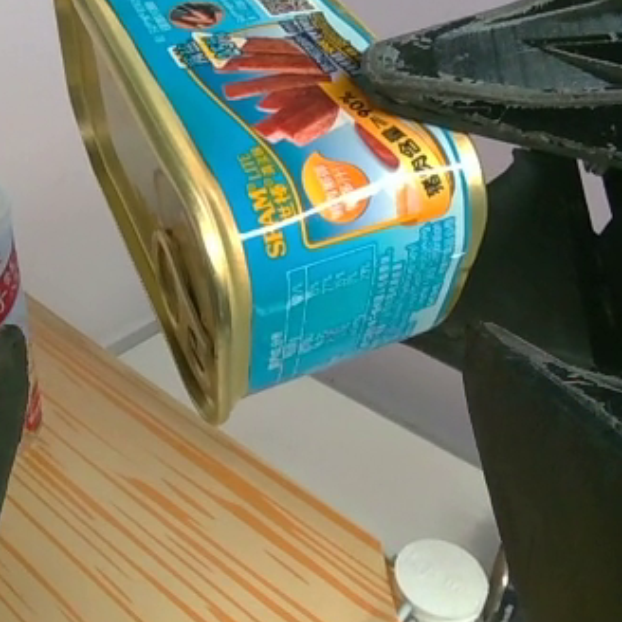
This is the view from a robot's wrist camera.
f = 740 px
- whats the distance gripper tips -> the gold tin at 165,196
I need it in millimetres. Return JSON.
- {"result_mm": 39}
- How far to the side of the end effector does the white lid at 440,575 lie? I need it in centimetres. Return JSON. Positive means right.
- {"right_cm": 7.5}
